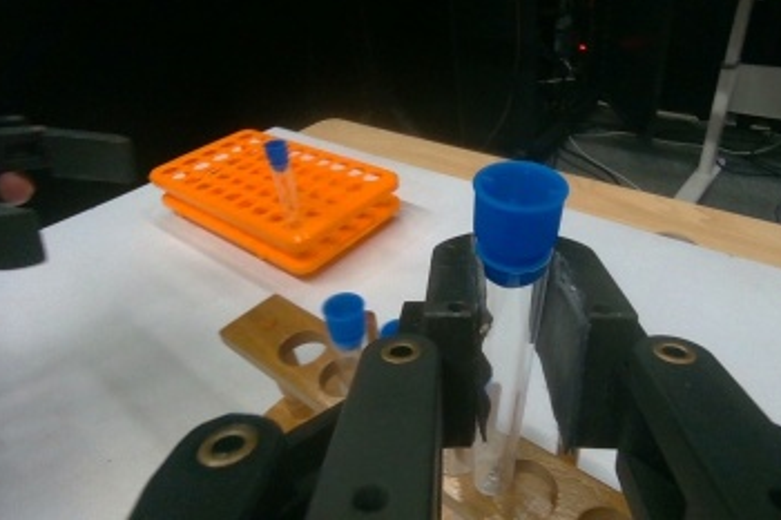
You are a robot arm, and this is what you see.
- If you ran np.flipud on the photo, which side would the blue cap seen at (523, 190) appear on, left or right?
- Right.
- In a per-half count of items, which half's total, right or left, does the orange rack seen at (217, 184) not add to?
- Right.
